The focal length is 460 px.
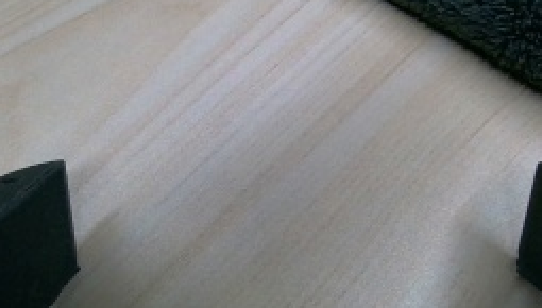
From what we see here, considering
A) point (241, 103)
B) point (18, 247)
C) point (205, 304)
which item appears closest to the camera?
point (18, 247)

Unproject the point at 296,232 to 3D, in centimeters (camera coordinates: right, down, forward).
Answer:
(0.5, 1.7, 10.1)

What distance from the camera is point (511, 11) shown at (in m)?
0.117

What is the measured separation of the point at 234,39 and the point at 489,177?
72mm

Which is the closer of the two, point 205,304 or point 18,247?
point 18,247

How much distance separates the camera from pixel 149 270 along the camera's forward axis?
0.096 metres

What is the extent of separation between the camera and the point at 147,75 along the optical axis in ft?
0.386

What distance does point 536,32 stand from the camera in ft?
0.379

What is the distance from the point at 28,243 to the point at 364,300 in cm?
6.4

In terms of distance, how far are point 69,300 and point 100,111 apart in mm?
45

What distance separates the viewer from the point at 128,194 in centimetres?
10.3

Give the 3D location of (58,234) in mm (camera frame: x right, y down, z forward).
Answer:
(-37, 14, 79)

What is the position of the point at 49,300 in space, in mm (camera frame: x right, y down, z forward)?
(-38, 25, 78)

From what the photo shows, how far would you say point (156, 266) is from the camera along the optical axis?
97 millimetres

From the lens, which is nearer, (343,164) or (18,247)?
(18,247)

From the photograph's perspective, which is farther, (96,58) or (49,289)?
(96,58)

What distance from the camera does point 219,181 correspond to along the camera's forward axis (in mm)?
106

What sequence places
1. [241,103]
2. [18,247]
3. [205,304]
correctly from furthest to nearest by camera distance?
[241,103] → [205,304] → [18,247]

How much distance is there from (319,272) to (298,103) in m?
0.042

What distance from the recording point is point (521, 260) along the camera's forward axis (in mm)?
98

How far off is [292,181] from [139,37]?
58 mm

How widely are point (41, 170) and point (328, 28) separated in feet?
0.270

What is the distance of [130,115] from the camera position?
112mm
